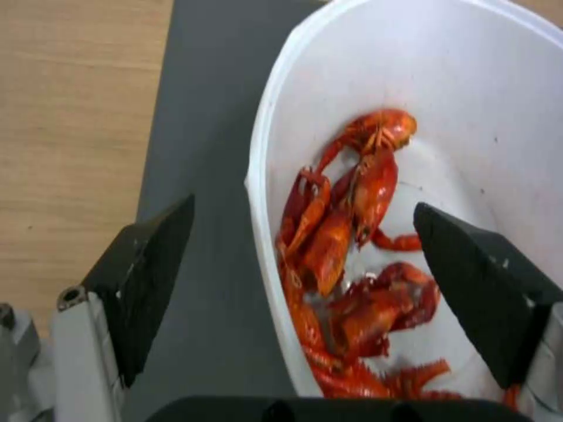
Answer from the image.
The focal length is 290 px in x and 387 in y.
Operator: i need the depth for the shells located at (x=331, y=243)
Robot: ~177 millimeters
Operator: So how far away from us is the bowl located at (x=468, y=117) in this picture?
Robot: ~203 millimeters
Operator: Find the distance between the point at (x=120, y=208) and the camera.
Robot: ~213 millimeters
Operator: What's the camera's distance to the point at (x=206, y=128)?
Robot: ~243 millimeters
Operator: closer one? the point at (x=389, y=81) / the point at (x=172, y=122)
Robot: the point at (x=389, y=81)
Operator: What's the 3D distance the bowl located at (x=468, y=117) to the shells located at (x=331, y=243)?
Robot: ~125 millimeters
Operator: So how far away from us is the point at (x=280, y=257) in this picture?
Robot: ~176 millimeters
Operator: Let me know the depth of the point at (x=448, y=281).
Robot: ~101 millimeters
